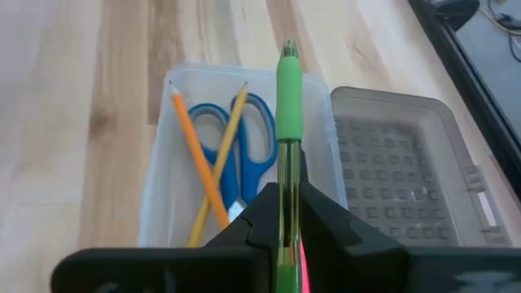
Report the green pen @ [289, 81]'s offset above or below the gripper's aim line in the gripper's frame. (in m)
For the arm to point straight at the green pen @ [289, 81], its up/down shift in the tool frame is 0.044 m up.
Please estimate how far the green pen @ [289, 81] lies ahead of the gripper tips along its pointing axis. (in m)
Only counting the approach direction, the green pen @ [289, 81] is forward of the fingertip plane by 0.011 m.
